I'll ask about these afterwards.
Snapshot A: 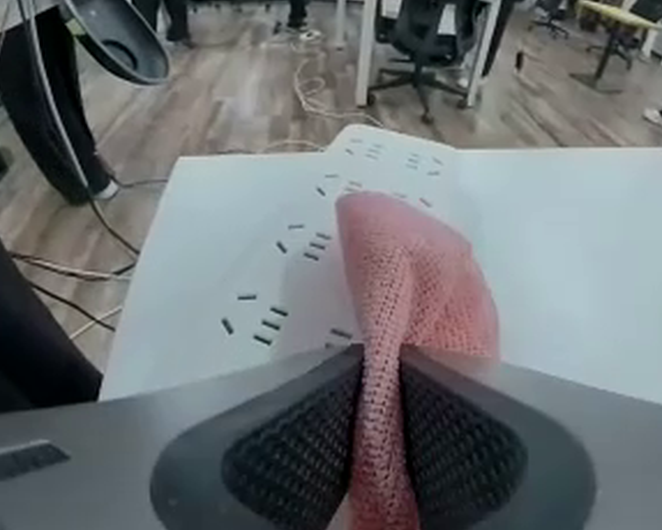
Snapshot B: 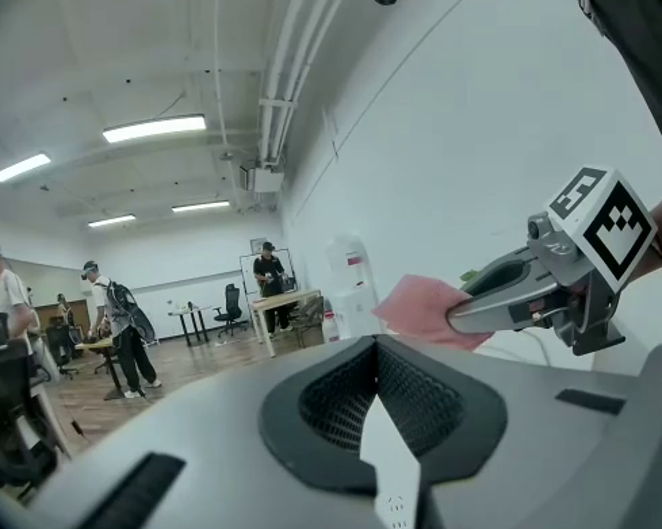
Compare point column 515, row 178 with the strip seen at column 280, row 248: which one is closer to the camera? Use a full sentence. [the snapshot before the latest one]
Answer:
Comparing point column 515, row 178 with the strip seen at column 280, row 248, the nearer to the camera is the strip seen at column 280, row 248.
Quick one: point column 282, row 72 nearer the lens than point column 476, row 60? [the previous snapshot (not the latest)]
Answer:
Nope.
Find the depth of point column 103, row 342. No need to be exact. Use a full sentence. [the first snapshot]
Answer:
The distance between the camera and point column 103, row 342 comes out to 1.0 meters.
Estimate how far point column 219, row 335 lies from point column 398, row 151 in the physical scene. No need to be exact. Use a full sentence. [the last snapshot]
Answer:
Measured point to point, point column 398, row 151 and point column 219, row 335 are 5.1 meters apart.
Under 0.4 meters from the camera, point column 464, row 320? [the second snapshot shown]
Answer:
Yep.
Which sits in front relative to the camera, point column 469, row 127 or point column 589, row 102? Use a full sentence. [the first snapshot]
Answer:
The nearer to the camera, of point column 469, row 127 and point column 589, row 102, is point column 469, row 127.
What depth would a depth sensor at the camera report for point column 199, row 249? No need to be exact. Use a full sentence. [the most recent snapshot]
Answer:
The distance between the camera and point column 199, row 249 comes out to 5.0 meters.
